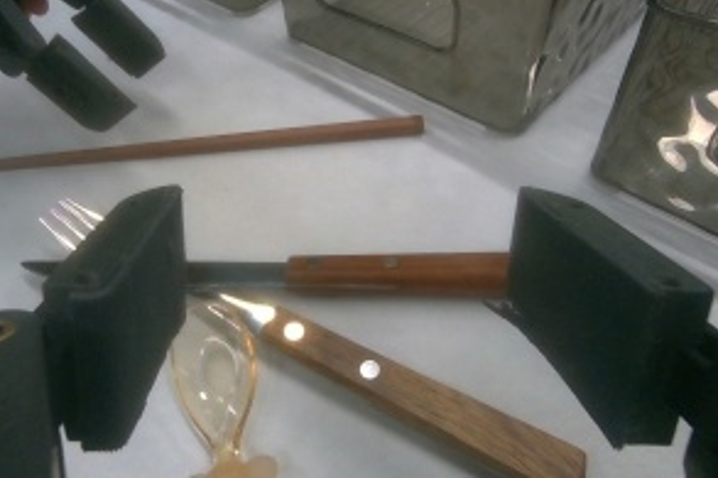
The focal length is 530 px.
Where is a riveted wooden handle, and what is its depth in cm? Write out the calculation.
Pixel: (510, 447)
Edge pixels: (412, 423), (433, 381)
Apparent size = √((433 − 412)² + (423 − 381)²) = 47 px
Real size ≈ 1.3 cm
Distance from the camera = focal length × real size / apparent size = 530 × 1.3 / 47 = 14.7 cm
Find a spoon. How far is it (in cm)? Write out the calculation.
Pixel: (214, 344)
Edge pixels: (179, 400), (257, 386)
Apparent size = √((257 − 179)² + (400 − 386)²) = 79 px
Real size ≈ 2.6 cm
Distance from the camera = focal length × real size / apparent size = 530 × 2.6 / 79 = 17.4 cm
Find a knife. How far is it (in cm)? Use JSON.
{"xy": [398, 273], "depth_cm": 18.3}
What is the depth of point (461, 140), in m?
0.238
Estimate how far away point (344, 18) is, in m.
0.265
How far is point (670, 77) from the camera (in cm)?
16.6
